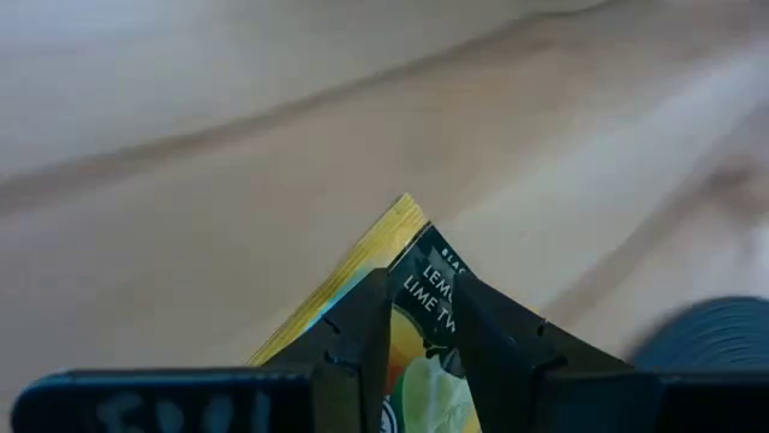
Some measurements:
Input: Tell me whether the hand should shift up or down, as the wrist camera sees it, to point at the yellow-green tea packet at (409, 247).
A: down B: up
Output: B
Input: From this vantage point, how far off is the yellow-green tea packet at (409, 247)?
A: 6.9cm B: 10.3cm
Output: B
